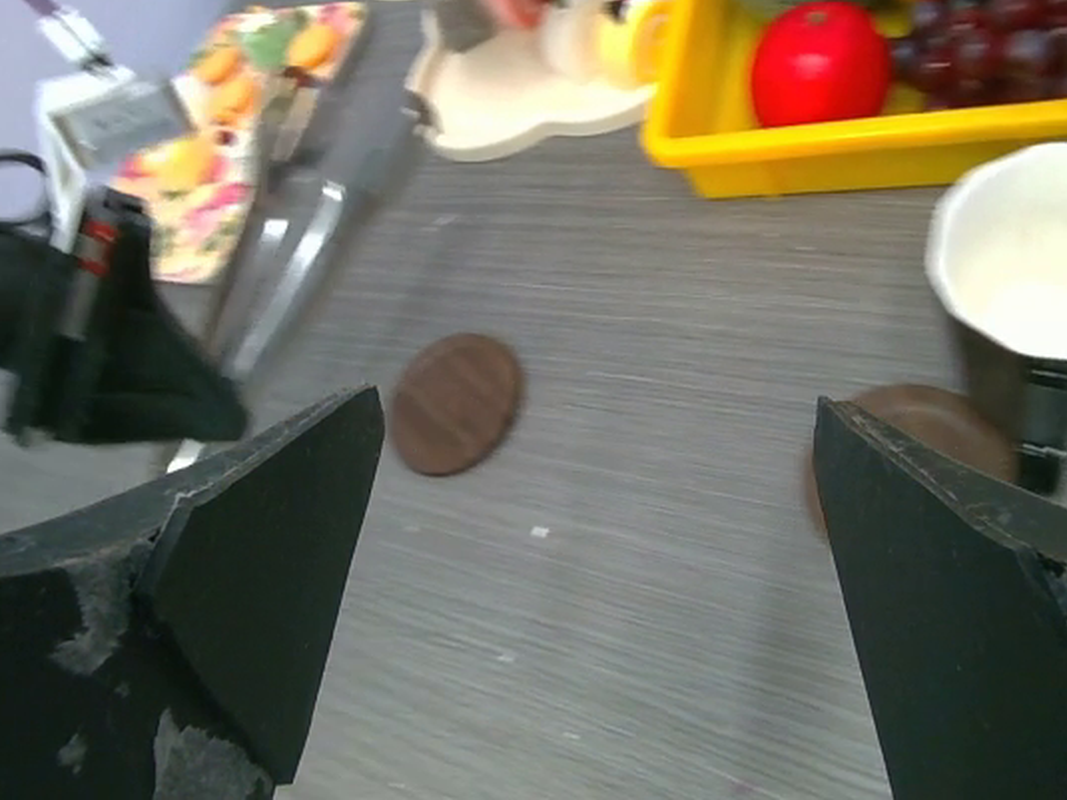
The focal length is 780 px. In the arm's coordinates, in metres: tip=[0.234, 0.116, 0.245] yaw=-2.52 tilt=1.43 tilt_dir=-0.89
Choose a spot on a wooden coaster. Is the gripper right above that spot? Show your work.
Wooden coaster: at (455, 400)
Spot straight below the gripper: (818, 624)
Gap right in the image ~ -0.191 m
Gap up in the image ~ 0.135 m
Image right, in the arm's axes = (cos(yaw), sin(yaw)) = (cos(-2.52), sin(-2.52)) = (-0.813, -0.582)
Image up, in the arm's axes = (-sin(yaw), cos(yaw)) = (0.582, -0.813)
Move = gap right * image right + gap up * image up = -0.191 * (-0.813, -0.582) + 0.135 * (0.582, -0.813) = (0.234, 0.001) m
Target = tip + move = (0.234, 0.116) + (0.234, 0.001) = (0.468, 0.117) m
Distance to move = sqrt(0.234**2 + 0.001**2) = 0.234 m
Lined up (within 0.02 m)? 0.234 >= 0.02, so no
